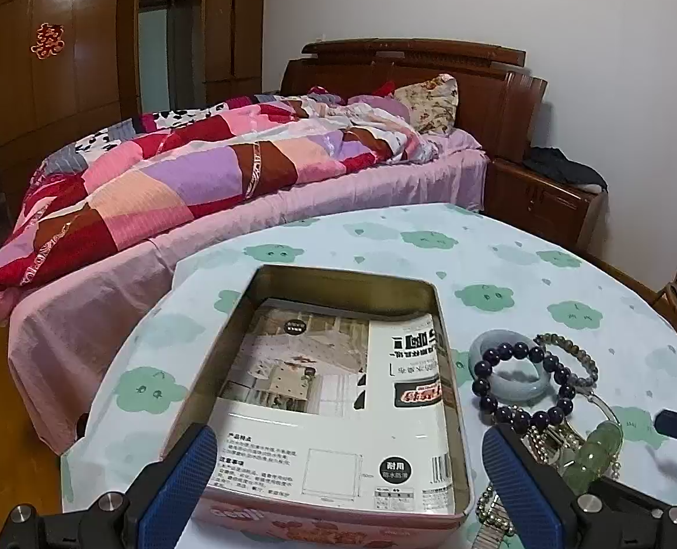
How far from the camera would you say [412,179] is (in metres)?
1.262

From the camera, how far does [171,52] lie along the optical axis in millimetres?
2960

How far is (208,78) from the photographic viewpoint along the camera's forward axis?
2.757 m

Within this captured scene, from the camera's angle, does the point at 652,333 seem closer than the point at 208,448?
No

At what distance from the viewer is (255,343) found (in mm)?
274

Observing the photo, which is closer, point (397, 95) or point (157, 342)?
point (157, 342)

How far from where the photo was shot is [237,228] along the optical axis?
2.835ft

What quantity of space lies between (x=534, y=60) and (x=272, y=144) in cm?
148.7

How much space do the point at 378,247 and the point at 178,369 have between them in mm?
259

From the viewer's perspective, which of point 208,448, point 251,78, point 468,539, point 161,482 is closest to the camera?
point 161,482

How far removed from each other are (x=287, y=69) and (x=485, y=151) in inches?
73.70

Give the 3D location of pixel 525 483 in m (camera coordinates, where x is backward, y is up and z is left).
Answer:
(-0.071, -0.051, -0.048)

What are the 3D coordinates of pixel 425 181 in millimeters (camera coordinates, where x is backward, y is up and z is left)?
(-1302, 357, -321)

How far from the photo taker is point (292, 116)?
1398 millimetres

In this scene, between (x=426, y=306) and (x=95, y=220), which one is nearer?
(x=426, y=306)

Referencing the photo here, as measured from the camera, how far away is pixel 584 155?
1462mm

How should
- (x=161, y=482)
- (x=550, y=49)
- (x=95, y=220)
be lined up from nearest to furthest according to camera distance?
(x=161, y=482), (x=95, y=220), (x=550, y=49)

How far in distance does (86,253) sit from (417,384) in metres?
0.751

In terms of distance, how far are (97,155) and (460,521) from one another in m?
1.671

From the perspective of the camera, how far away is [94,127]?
231.1 centimetres

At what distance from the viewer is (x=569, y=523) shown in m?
0.052

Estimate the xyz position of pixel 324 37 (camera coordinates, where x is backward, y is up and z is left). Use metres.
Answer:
(-2.451, 1.939, 0.122)

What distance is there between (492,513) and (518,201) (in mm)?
1603
